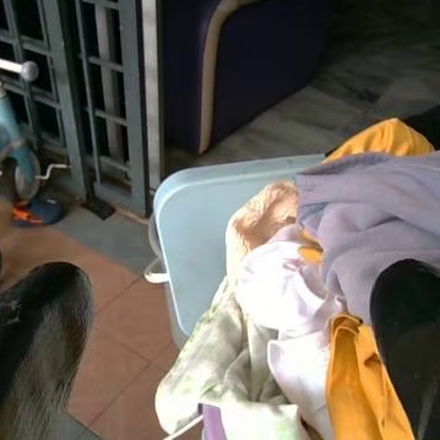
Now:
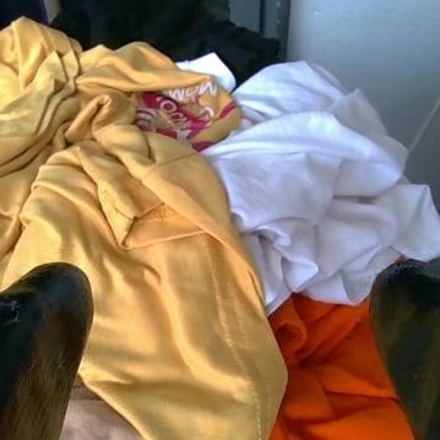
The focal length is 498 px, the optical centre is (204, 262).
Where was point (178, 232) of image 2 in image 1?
out of view
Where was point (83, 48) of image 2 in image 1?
[433, 150]
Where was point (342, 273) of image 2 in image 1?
out of view
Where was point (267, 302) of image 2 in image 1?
out of view
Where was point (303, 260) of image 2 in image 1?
out of view
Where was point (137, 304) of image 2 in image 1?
out of view
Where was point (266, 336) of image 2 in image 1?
out of view
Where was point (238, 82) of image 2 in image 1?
out of view
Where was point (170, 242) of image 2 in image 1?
out of view
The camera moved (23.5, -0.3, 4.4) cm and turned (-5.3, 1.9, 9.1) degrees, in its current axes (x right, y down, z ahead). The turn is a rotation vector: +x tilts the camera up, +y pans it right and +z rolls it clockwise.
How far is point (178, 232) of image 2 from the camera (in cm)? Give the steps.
Same point in image 1: out of view, so can't triangulate
Depth ≈ 20.1 cm
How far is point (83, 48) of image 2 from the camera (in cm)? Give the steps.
Same point in image 1: (433, 150)
Lens distortion: small
With the camera's turn undone = (433, 150) rotated by (5.3, -1.9, -9.1) degrees = (395, 68)
Shift in x = 395 − 83 = 312 px
Pixels from centre = 395 − 204 = 191 px
Depth = (focal length × move right − pixels from centre × move ahead) ÷ shift = (498 × 23.5 − 191 × 4.4) ÷ 312 = (11703 − 840.4) ÷ 312 = 10862.6 ÷ 312 = 34.8 cm
